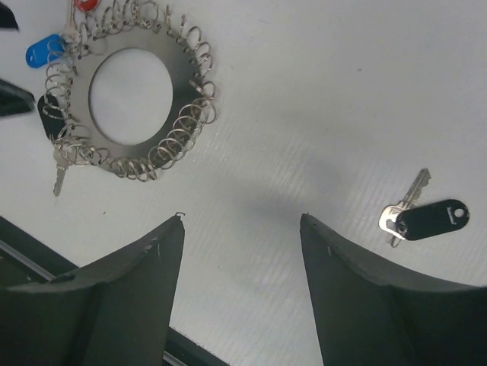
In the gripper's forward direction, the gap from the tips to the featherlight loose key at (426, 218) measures 3 cm.
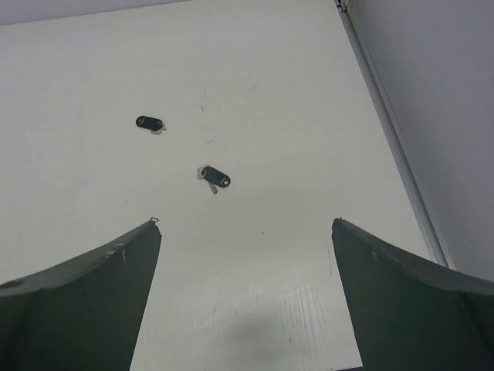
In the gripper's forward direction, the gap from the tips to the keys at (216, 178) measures 23 cm.
